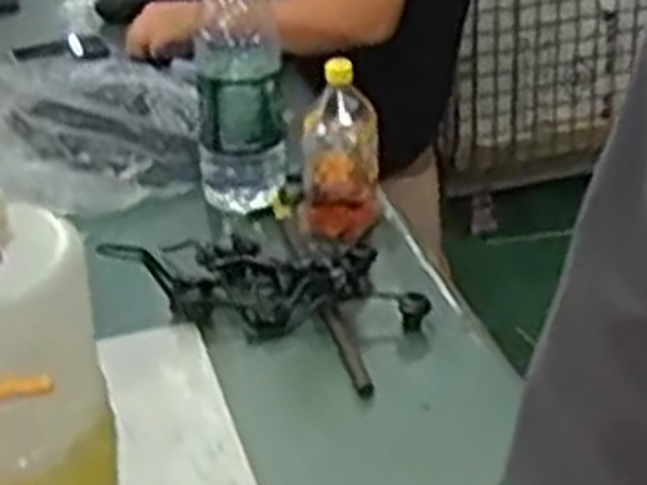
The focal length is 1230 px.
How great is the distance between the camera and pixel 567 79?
2611mm

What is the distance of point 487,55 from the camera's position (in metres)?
2.513

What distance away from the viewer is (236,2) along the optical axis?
1.368 m

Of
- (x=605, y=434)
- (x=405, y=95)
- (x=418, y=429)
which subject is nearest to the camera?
(x=605, y=434)

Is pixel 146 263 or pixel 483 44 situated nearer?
pixel 146 263

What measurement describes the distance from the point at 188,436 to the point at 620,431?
32.53 inches

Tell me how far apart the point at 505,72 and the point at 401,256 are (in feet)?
4.183

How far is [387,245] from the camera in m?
1.358

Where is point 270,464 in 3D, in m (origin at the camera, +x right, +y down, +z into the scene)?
(-0.046, 0.193, 1.095)

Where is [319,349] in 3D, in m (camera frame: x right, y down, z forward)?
(-0.003, 0.104, 1.221)

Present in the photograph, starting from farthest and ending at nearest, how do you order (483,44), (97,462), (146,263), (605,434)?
(483,44), (146,263), (97,462), (605,434)

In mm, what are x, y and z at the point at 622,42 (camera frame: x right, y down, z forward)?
(641, -428, 2596)

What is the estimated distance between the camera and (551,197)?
2.683 metres

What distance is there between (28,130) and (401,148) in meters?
0.710

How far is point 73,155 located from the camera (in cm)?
149.8

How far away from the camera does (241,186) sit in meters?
1.494

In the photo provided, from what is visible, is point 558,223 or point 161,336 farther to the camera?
point 558,223

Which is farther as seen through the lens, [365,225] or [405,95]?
[405,95]

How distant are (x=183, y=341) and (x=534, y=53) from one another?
1540mm

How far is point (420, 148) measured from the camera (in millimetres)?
2052

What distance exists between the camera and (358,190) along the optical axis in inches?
54.35

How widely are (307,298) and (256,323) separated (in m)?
0.059

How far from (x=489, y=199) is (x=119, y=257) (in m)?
1.530
